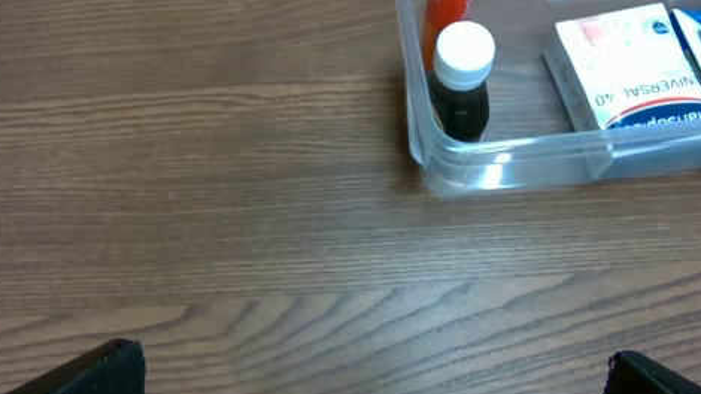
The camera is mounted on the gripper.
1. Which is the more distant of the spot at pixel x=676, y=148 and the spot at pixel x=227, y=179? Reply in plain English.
From the camera's viewpoint, the farther of the spot at pixel x=676, y=148 and the spot at pixel x=227, y=179 is the spot at pixel x=227, y=179.
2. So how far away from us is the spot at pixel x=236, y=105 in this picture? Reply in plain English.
The picture puts the spot at pixel x=236, y=105 at a depth of 36.6 cm.
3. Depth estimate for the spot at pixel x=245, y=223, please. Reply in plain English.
The depth at the spot at pixel x=245, y=223 is 33.4 cm.
